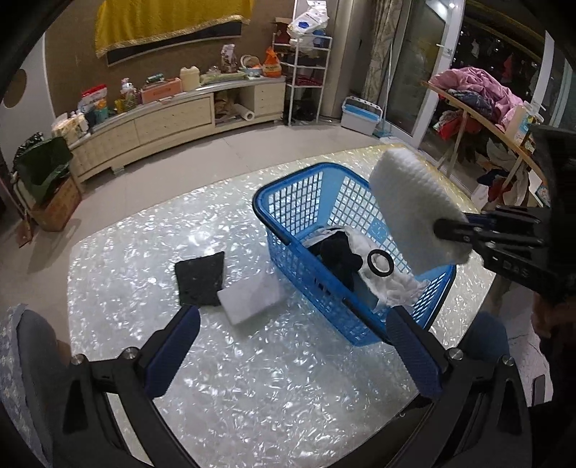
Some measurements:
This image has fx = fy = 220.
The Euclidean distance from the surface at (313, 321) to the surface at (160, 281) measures 0.27 m.
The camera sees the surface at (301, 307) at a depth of 0.33 m.
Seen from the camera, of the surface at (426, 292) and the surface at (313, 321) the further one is the surface at (313, 321).
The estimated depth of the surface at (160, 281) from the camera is 0.33 m.
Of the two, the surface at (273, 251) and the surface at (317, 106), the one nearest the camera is the surface at (273, 251).
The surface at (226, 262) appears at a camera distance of 0.37 m.
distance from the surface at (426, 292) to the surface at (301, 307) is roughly 0.19 m
